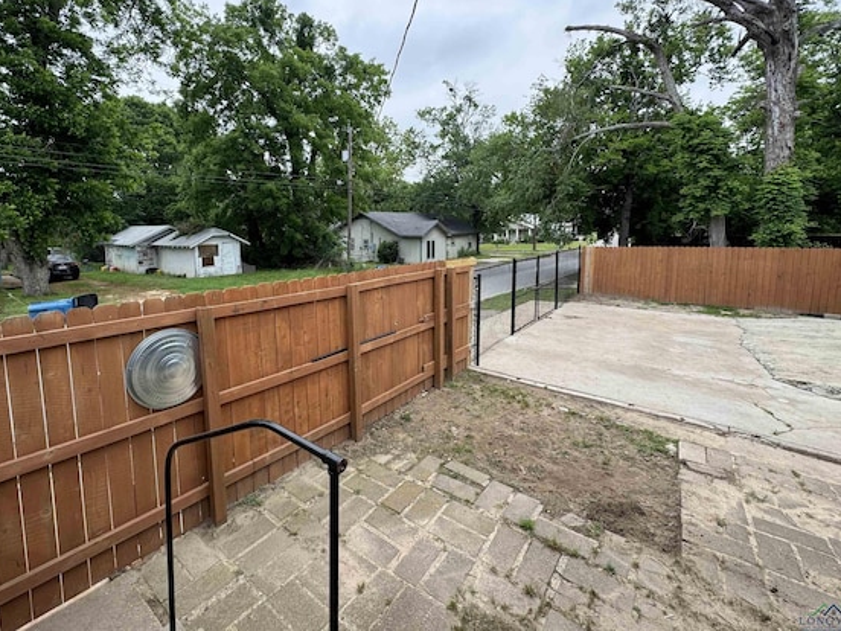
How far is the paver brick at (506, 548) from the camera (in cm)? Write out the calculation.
Opposite edges: (518, 530), (498, 571)
Actual size: about 26.2 cm
Size in pixels = sqrt((518 - 498)^2 + (571 - 530)^2) = 46 px
Focal length: about 390 px
Depth = focal length * actual size / size in pixels = 390 * 26.2 / 46 = 222.1 cm
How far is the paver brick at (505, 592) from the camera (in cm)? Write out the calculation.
Opposite edges: (469, 584), (540, 611)
Actual size: about 38.6 cm
Size in pixels = sqrt((540 - 469)^2 + (611 - 584)^2) = 76 px
Depth = focal length * actual size / size in pixels = 390 * 38.6 / 76 = 198.1 cm
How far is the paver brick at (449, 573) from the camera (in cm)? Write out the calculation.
Opposite edges: (464, 556), (434, 598)
Actual size: about 27.8 cm
Size in pixels = sqrt((464 - 434)^2 + (598 - 556)^2) = 52 px
Depth = focal length * actual size / size in pixels = 390 * 27.8 / 52 = 208.5 cm
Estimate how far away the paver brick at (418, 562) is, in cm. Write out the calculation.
Opposite edges: (433, 540), (403, 580)
Actual size: about 27.8 cm
Size in pixels = sqrt((433 - 403)^2 + (580 - 540)^2) = 50 px
Depth = focal length * actual size / size in pixels = 390 * 27.8 / 50 = 216.8 cm
